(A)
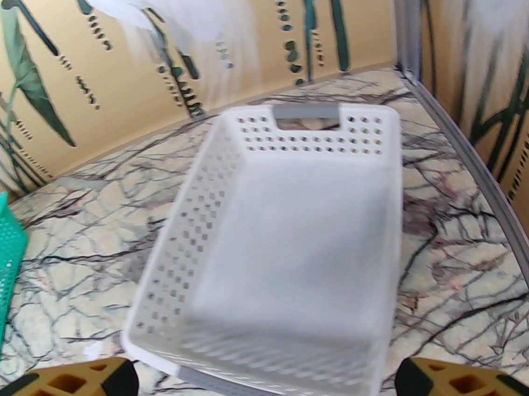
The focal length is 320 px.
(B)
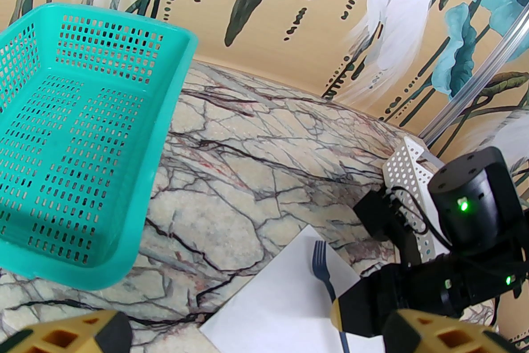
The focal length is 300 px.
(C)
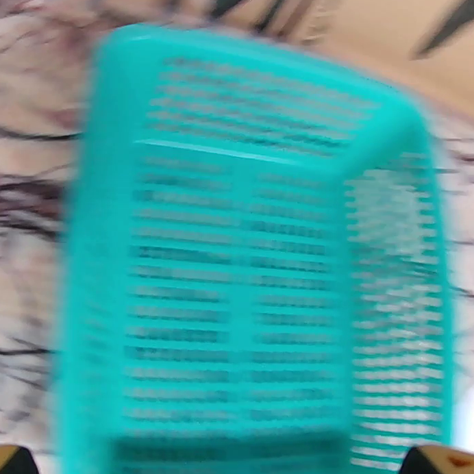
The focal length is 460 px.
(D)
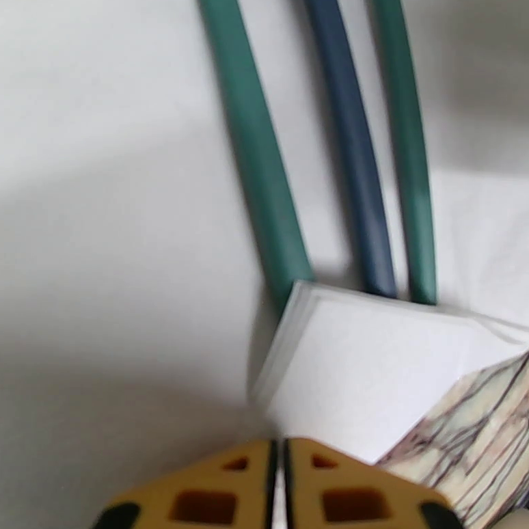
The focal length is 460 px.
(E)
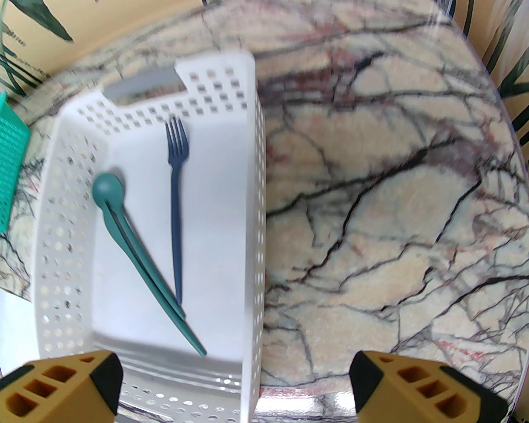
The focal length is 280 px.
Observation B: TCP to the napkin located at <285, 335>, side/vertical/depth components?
Approximately 3.8 cm right, 18.4 cm down and 11.5 cm forward.
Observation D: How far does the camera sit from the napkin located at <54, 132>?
It's 6.2 cm away.
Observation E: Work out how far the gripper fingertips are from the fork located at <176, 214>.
I estimate 18.1 cm.
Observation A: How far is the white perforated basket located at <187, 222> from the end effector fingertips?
About 24.1 cm.
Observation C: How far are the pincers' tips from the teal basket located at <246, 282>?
roughly 27.2 cm
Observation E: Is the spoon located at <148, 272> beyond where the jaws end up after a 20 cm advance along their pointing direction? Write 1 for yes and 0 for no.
0
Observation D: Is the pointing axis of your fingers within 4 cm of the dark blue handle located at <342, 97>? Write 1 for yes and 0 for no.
0
